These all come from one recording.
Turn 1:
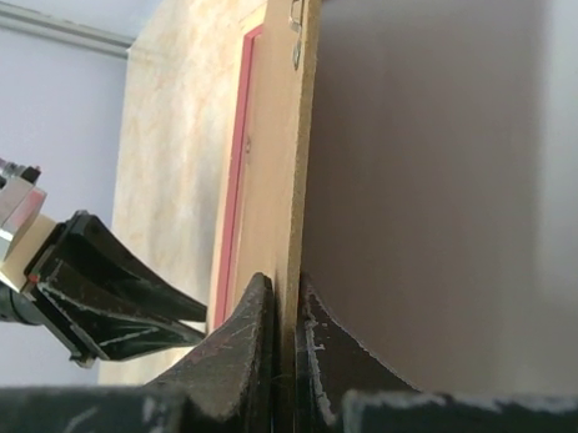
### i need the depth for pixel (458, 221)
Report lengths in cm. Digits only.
23.1

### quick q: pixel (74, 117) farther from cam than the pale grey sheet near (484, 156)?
Yes.

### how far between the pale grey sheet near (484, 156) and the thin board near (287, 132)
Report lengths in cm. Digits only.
12.1

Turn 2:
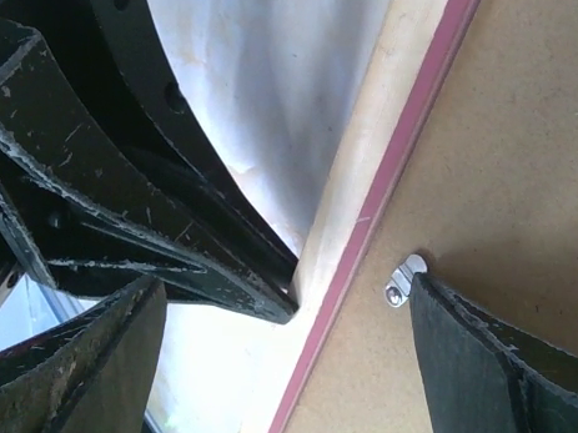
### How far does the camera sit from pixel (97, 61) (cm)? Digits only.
13.4

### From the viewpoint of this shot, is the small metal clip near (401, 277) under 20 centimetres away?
Yes.

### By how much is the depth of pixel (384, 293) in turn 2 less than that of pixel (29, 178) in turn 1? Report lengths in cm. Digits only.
19.4

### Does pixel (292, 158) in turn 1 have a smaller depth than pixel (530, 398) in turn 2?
No.

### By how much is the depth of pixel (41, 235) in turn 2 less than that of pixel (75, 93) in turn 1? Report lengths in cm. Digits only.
74.5

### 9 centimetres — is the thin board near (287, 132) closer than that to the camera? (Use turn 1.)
No.

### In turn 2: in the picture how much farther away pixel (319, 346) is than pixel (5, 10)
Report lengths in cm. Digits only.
8.1

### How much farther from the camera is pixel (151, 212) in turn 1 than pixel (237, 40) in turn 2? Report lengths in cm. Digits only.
45.3

